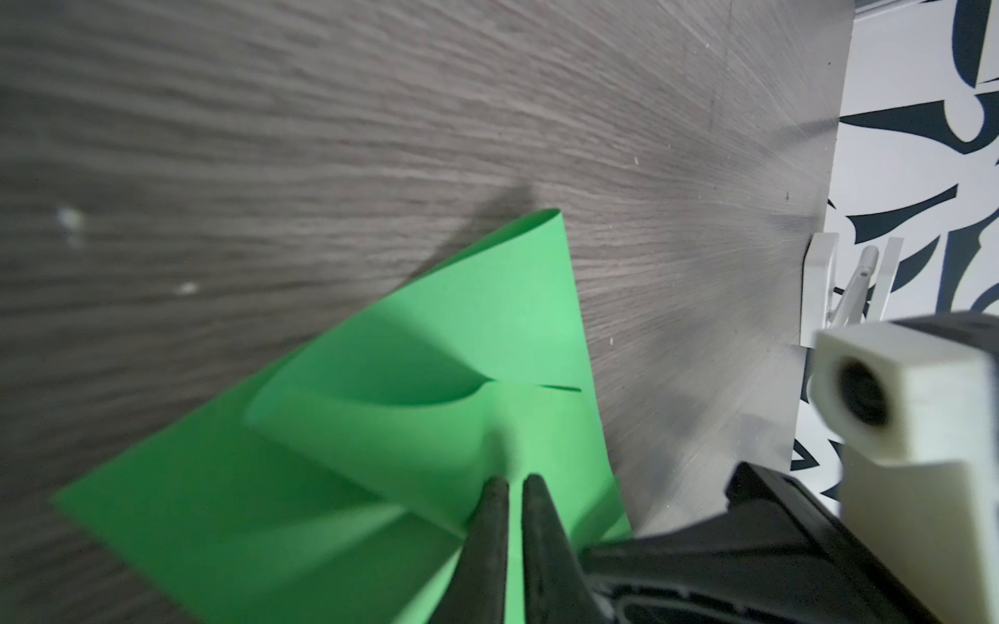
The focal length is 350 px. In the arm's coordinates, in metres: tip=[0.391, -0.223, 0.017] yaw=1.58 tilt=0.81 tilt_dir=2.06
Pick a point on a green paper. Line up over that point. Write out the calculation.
Green paper: pixel (289, 508)
Going straight down, the gripper lands at: (494, 490)
Error right in the picture ≈ -0.049 m
Error up in the picture ≈ 0.020 m, after correcting for the viewing angle (in raw pixels, the point is below the landing spot)
Picture right, in the arm's axes = (cos(yaw), sin(yaw)) = (cos(1.58), sin(1.58)) = (-0.009, 1.000)
Picture up, in the arm's axes = (-sin(yaw), cos(yaw)) = (-1.000, -0.009)
Move = error right × picture right + error up × picture up = -0.049 × (-0.009, 1.000) + 0.020 × (-1.000, -0.009) = (-0.020, -0.049) m
Target = tip + move = (0.391, -0.223) + (-0.020, -0.049) = (0.371, -0.272) m
Length of the move = √((-0.020)² + (-0.049)²) = 0.053 m
Lined up before moving (within 0.02 m)? 0.053 ≥ 0.02, so no
